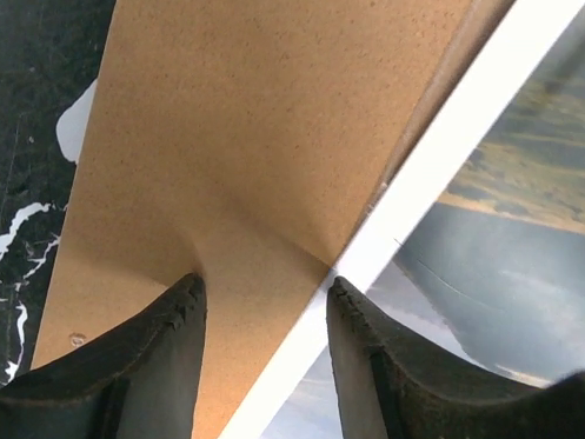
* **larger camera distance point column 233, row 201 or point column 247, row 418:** Point column 247, row 418.
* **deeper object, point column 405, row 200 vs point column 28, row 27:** Point column 405, row 200.
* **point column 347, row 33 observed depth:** 11 centimeters.
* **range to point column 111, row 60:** 11 centimeters.
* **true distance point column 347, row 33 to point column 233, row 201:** 5 centimeters.
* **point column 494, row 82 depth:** 12 centimeters.
